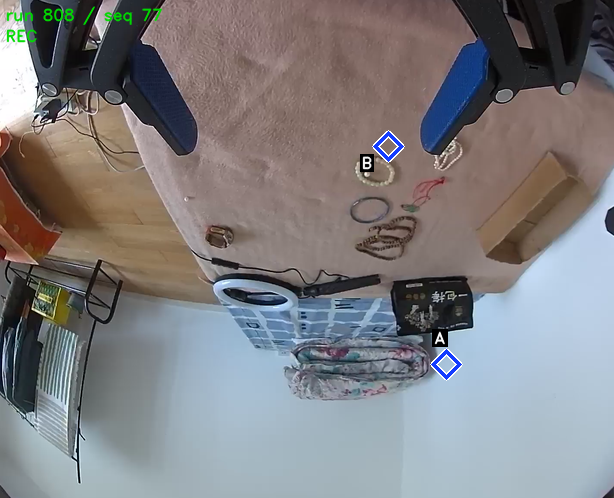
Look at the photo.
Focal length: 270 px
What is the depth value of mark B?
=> 13.4 in
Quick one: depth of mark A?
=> 43.2 in
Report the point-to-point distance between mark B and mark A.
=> 46.9 in
